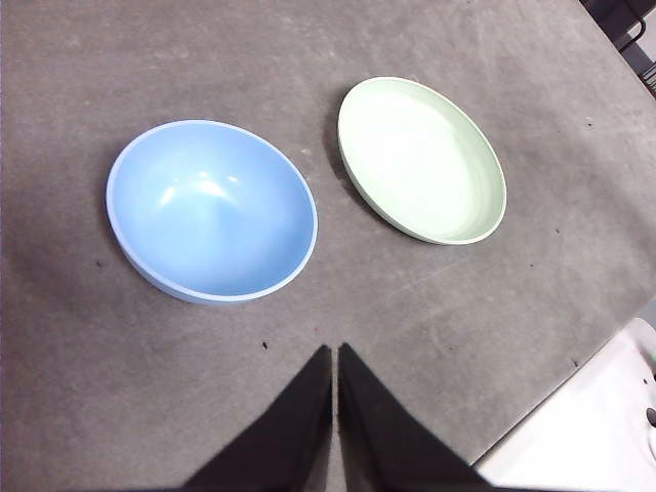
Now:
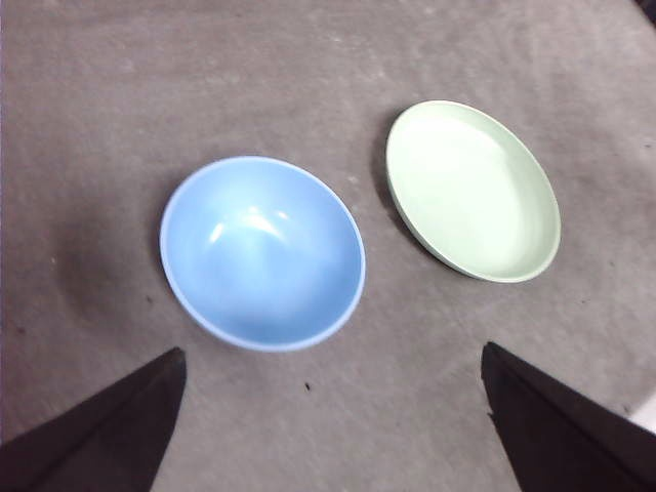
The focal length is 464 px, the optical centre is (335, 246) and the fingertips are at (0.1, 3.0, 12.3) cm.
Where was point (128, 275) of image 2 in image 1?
[77, 240]
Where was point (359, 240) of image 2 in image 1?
[311, 202]
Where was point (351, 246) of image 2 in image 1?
[302, 207]
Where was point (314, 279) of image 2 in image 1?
[267, 241]
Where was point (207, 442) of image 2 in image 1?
[163, 399]
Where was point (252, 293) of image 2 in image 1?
[204, 253]
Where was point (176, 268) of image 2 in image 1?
[125, 227]
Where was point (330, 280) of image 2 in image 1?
[283, 240]
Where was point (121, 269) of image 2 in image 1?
[69, 234]
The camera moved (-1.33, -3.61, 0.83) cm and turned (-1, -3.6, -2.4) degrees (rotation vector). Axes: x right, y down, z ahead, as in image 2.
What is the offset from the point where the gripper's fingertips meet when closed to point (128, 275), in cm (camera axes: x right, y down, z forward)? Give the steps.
Match in image 1: (77, 240)
Lens distortion: small
Without the rotation = (77, 240) rotated by (1, 3.6, 2.4) degrees = (114, 222)
Shift in y = 222 - 275 = -53 px
Pixels from centre = 222 - 246 = -24 px
Depth = (focal length * move down - pixels from centre * move ahead) / shift = (464 * (-3.61) - (-24) * 0.83) / (-53) = (-1675.04 - (-19.92)) / (-53) = -1655.12 / (-53) = 31.2 cm
Right of the camera = (x - centre x) * depth / focal length = (128 - 335) * 31.2 / 464 = -13.9 cm
Down from the camera = (y - centre y) * depth / focal length = (275 - 246) * 31.2 / 464 = 1.9 cm
Offset = (right, down, depth) - fingertips = (-13.9, 1.9, 31.2) - (0.1, 3.0, 12.3) = (-14.0, -1.1, 18.9) cm
Between the fingers? no
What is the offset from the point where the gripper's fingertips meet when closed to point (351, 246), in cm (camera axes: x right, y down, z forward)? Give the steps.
Match in image 1: (302, 207)
Lens distortion: small
Without the rotation = (302, 207) rotated by (1, 3.6, 2.4) degrees = (333, 198)
Shift in y = 198 - 246 = -48 px
Pixels from centre = 198 - 246 = -48 px
Depth = (focal length * move down - pixels from centre * move ahead) / shift = (464 * (-3.61) - (-48) * 0.83) / (-48) = (-1675.04 - (-39.84)) / (-48) = -1635.2 / (-48) = 34.1 cm
Right of the camera = (x - centre x) * depth / focal length = (351 - 335) * 34.1 / 464 = 1.2 cm
Down from the camera = (y - centre y) * depth / focal length = (246 - 246) * 34.1 / 464 = 0.0 cm
Offset = (right, down, depth) - fingertips = (1.2, 0.0, 34.1) - (0.1, 3.0, 12.3) = (1.1, -3.0, 21.8) cm
Between the fingers? no
